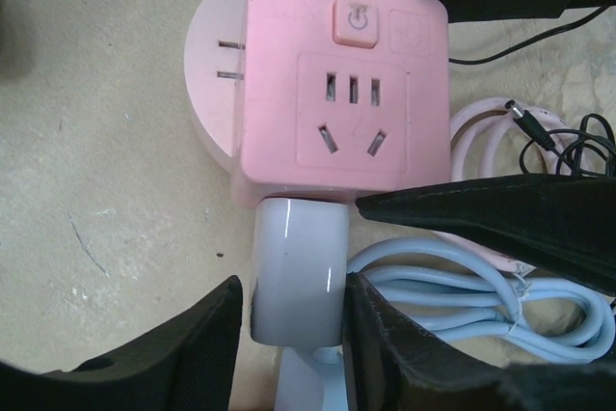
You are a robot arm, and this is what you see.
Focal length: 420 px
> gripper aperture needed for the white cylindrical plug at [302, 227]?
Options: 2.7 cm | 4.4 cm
2.7 cm
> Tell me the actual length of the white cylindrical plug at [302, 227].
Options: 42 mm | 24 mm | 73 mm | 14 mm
42 mm
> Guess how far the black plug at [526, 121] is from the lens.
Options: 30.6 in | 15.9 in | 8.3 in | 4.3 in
8.3 in
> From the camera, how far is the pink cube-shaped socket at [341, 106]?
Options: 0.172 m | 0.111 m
0.111 m
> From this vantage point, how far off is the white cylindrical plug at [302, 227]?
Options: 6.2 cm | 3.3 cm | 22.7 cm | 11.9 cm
11.9 cm
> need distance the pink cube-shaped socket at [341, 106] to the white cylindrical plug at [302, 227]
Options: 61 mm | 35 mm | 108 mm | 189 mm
35 mm
